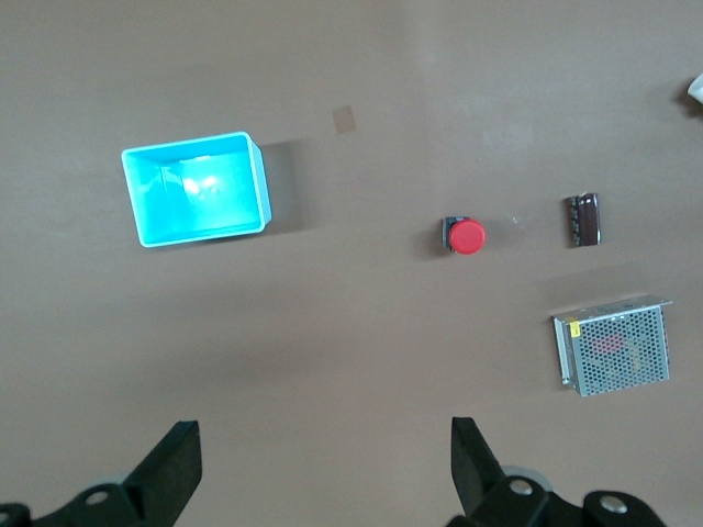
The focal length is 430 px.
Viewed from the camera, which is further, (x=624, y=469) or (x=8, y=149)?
(x=624, y=469)

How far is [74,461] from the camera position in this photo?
601 mm

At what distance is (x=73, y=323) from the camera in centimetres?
56.7

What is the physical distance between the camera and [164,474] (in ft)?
0.40

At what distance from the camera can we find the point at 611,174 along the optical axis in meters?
0.52

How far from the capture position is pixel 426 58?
0.50 metres

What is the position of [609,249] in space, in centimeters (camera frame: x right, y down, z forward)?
(31.9, -2.3, 53.1)

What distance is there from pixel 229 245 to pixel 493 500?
1.613 feet

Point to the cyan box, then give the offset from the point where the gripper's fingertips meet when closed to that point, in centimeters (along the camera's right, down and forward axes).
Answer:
(194, 188), offset (-19.0, -16.3, 36.8)

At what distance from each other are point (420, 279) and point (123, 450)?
479mm

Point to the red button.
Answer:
(467,236)

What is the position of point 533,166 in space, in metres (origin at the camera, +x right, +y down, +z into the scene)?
(0.218, -0.124, 0.517)

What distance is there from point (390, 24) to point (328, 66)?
86mm

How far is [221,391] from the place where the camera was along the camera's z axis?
57.6 centimetres

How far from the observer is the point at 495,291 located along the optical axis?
54.4 cm

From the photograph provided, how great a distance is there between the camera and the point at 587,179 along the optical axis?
1.698ft

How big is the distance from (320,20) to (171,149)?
0.753ft
